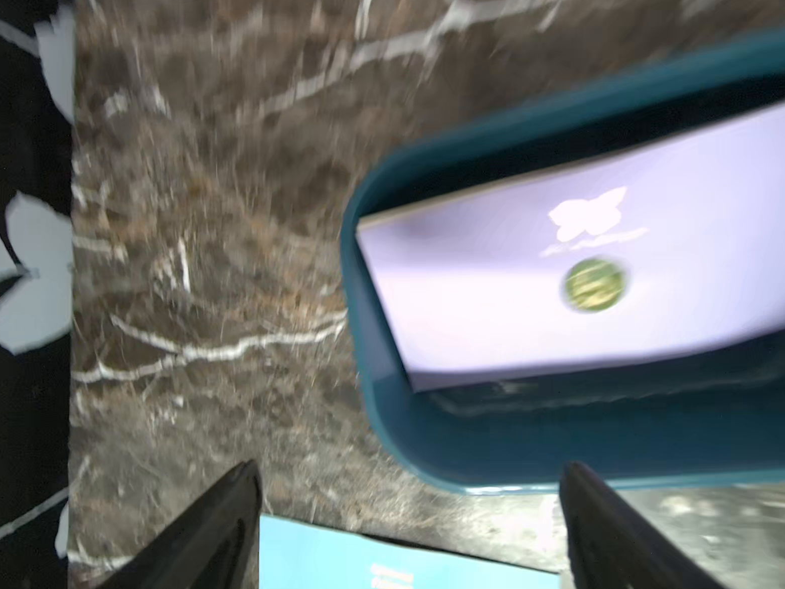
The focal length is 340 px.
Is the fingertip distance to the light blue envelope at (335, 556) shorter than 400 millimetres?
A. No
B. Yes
B. Yes
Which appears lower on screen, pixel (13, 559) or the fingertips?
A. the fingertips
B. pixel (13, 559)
B. pixel (13, 559)
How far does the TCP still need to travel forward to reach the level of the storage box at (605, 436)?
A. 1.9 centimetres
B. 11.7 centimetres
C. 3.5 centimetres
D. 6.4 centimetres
D. 6.4 centimetres
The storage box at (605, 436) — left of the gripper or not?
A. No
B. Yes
A. No
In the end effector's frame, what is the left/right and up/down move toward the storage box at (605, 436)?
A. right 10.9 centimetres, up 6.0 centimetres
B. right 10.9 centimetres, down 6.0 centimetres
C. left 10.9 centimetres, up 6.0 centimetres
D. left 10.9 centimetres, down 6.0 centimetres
B. right 10.9 centimetres, down 6.0 centimetres
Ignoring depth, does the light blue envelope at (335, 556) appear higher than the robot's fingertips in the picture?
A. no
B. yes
A. no
